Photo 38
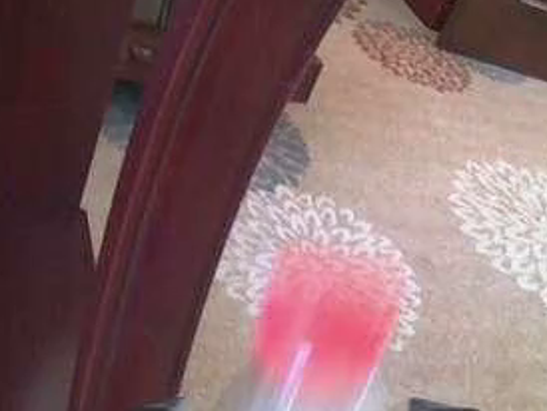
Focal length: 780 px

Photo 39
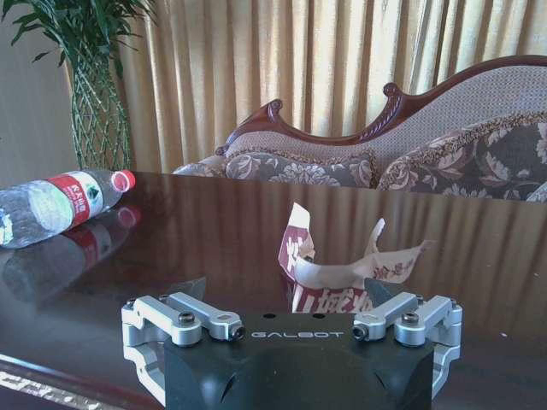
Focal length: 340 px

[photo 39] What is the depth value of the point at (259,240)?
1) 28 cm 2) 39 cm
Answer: 2) 39 cm
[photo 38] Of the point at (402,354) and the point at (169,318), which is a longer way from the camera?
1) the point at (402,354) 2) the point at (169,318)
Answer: 1) the point at (402,354)
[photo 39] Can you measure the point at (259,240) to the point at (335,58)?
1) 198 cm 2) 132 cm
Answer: 1) 198 cm
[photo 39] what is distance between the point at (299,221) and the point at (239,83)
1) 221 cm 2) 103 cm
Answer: 1) 221 cm
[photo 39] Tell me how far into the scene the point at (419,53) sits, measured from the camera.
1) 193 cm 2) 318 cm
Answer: 1) 193 cm
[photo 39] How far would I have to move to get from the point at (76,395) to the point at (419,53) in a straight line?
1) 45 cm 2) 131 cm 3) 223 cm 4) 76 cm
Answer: 3) 223 cm
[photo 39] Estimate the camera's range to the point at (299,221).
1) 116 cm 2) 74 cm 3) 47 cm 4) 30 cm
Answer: 4) 30 cm
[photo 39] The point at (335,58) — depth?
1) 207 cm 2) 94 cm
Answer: 1) 207 cm
